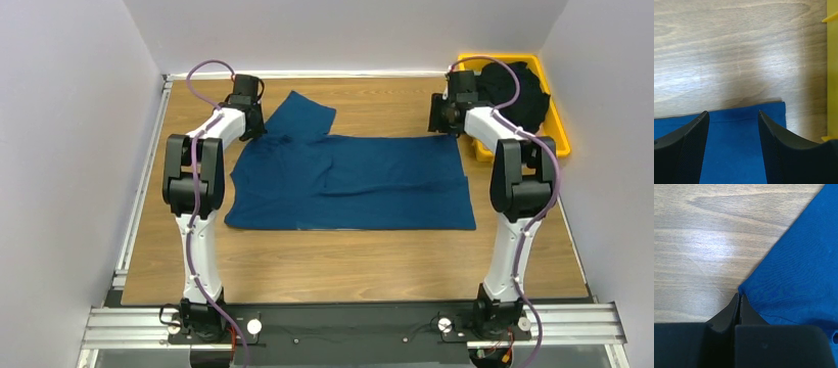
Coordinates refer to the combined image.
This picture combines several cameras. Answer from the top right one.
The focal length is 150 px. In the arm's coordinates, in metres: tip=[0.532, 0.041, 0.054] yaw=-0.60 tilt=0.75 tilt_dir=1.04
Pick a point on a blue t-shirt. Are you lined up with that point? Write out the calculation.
Blue t-shirt: pixel (729, 155)
Spot straight below the gripper: (735, 107)
Error right in the image ≈ -0.008 m
Error up in the image ≈ -0.063 m
Image right, in the arm's axes = (cos(yaw), sin(yaw)) = (cos(-0.60), sin(-0.60)) = (0.825, -0.565)
Image up, in the arm's axes = (-sin(yaw), cos(yaw)) = (0.565, 0.825)
Move = error right × image right + error up × image up = -0.008 × (0.825, -0.565) + (-0.063) × (0.565, 0.825) = (-0.042, -0.047) m
Goal = tip + move = (0.532, 0.041) + (-0.042, -0.047) = (0.490, -0.006) m
Distance to move = √((-0.042)² + (-0.047)²) = 0.063 m
Lined up (within 0.02 m)? 0.063 ≥ 0.02, so no
